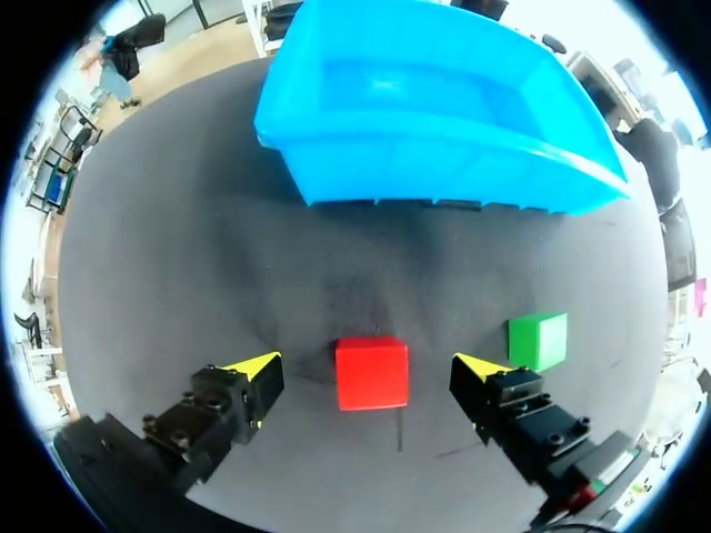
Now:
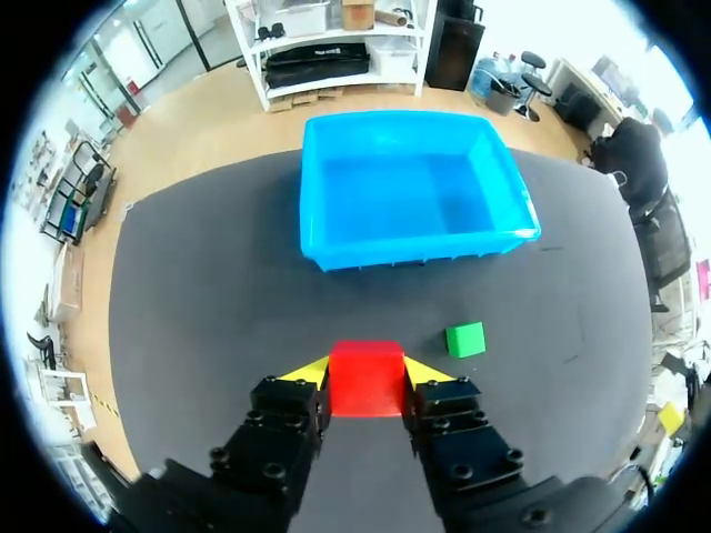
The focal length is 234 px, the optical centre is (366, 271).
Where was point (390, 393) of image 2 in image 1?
moved
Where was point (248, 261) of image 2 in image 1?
[188, 192]
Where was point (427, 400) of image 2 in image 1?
on the gripper
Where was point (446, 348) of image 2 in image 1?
[506, 351]
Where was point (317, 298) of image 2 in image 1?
[289, 252]
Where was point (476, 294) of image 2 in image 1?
[545, 268]
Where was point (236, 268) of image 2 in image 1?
[171, 204]
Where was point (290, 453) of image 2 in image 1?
on the gripper
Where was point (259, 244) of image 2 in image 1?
[208, 166]
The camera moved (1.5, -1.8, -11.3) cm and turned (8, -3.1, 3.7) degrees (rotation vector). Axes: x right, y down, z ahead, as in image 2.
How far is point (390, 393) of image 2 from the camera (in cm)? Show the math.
Same point in image 1: it moved, so can't triangulate
Depth by eye ≈ 8.9 cm
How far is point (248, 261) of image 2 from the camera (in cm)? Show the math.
Same point in image 1: (188, 192)
Lens distortion: too large to triangulate
Depth by eye ≈ 25.0 cm
